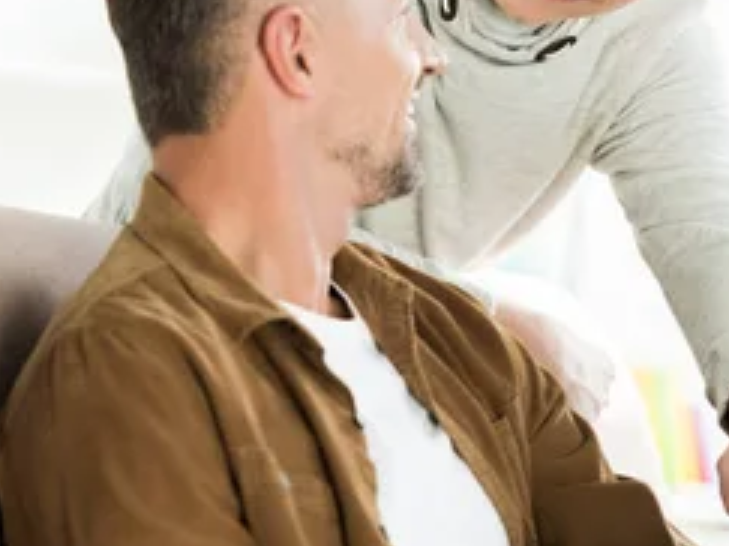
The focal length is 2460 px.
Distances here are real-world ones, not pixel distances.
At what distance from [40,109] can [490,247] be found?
1725 mm

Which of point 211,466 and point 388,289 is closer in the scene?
point 211,466

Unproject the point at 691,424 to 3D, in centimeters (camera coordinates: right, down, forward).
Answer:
(58, 27, 436)

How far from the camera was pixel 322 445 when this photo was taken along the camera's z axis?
5.19ft

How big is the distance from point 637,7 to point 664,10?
0.03 metres

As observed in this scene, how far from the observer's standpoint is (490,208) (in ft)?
8.11

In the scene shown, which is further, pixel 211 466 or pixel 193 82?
pixel 193 82

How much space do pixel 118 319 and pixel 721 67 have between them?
3.68 ft

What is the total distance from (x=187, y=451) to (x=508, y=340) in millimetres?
519

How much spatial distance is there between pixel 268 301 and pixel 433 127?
76 cm

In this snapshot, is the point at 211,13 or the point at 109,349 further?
the point at 211,13

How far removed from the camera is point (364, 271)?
186 centimetres

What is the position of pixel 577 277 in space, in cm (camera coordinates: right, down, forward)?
(40, 1, 462)

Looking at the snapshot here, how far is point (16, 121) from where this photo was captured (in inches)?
162

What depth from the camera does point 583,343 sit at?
2.46 m

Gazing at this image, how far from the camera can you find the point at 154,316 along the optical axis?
1545 millimetres

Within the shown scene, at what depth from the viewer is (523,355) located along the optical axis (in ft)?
6.41

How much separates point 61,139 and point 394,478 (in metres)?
2.52

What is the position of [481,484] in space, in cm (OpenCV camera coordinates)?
(8, 15, 177)

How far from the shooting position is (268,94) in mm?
1755

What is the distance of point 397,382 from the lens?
1.78 metres
